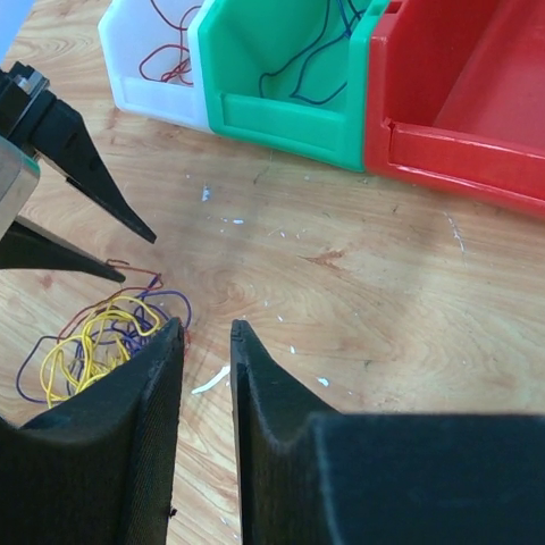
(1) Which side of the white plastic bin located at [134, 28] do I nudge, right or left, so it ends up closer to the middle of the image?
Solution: Left.
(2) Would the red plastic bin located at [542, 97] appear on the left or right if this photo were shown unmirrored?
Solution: Right.
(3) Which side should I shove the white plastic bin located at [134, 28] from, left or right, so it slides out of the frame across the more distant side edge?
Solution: Left.
